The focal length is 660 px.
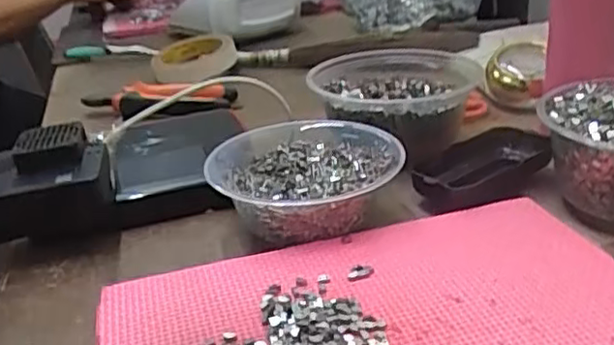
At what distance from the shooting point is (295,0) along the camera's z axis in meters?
0.96

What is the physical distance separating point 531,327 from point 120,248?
10.28 inches

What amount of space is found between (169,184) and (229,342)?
0.17 m

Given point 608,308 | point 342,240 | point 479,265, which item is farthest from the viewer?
point 342,240

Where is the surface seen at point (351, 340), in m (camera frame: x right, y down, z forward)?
(0.020, 0.078, 0.304)

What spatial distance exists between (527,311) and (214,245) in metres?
0.21

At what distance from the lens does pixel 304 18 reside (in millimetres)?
1046

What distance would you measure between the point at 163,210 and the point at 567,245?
0.26 meters

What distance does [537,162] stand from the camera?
465mm

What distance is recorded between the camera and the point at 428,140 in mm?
507

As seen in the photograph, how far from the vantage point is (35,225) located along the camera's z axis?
0.40 meters

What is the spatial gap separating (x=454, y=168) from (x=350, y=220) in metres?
0.12

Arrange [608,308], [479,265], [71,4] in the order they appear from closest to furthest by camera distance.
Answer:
1. [608,308]
2. [479,265]
3. [71,4]

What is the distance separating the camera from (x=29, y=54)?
1.39m

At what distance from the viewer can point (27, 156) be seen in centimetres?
40.6

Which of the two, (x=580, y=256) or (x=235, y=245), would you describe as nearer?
(x=580, y=256)

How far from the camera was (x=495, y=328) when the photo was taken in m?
0.31

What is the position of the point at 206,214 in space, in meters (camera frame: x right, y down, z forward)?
(-0.071, 0.030, 0.464)

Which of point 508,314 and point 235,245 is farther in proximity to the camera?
point 235,245

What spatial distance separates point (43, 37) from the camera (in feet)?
4.58

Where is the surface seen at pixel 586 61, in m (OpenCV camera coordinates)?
(0.207, -0.082, 0.488)

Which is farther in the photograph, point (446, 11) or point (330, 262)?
point (446, 11)

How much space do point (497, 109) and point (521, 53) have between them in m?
0.09
